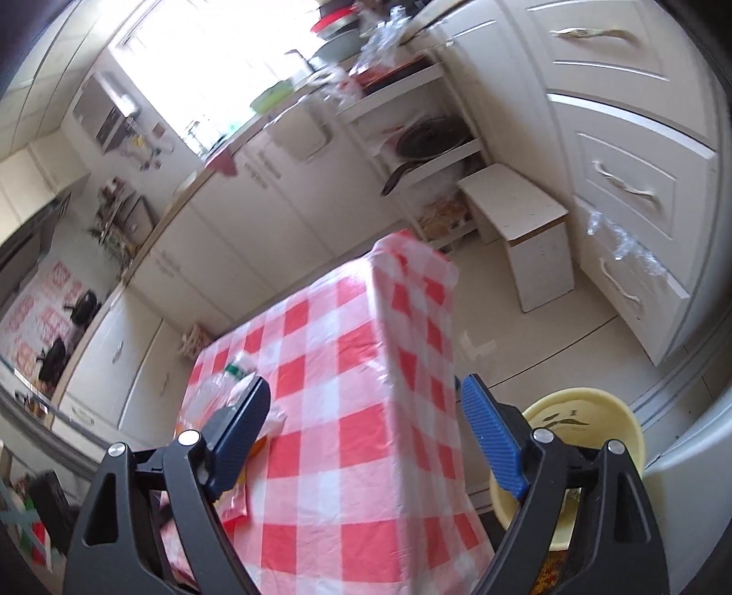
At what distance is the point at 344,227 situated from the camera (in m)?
1.188

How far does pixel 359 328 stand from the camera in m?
0.350

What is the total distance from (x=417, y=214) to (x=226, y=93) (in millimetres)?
1389

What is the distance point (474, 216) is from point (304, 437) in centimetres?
82.5

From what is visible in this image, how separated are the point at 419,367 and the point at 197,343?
1440 millimetres

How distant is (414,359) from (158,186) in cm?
196.4

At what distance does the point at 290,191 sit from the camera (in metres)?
1.054

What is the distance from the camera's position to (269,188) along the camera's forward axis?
1.038 meters

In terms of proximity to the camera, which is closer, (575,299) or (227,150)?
(575,299)

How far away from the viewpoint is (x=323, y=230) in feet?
3.917

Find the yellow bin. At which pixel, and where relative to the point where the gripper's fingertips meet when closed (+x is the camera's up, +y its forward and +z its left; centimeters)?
(590, 412), offset (-12.2, 17.1, -33.6)

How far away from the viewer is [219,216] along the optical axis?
3.584 feet

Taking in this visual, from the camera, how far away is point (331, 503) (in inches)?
8.42

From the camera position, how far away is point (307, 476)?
24.8 centimetres

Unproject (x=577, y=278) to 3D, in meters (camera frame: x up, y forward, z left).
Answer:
(0.082, 0.630, -0.595)

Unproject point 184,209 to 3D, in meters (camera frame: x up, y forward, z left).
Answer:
(0.446, 1.039, 0.829)

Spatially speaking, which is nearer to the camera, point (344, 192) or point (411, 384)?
point (411, 384)

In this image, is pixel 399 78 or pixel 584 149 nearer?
pixel 584 149
